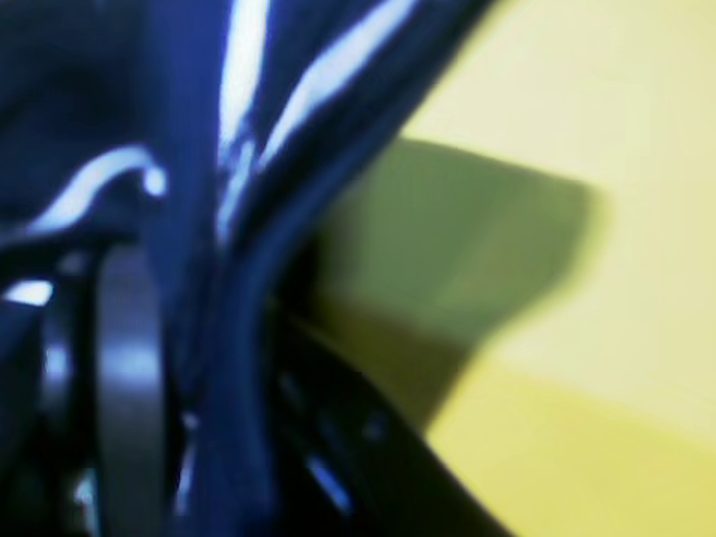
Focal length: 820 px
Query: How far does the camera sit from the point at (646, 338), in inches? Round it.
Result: ~11 in
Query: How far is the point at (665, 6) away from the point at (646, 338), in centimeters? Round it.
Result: ~13 cm
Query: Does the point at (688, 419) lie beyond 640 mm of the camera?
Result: no
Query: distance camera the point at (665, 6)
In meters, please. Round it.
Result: ~0.34 m
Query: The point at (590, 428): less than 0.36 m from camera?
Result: yes
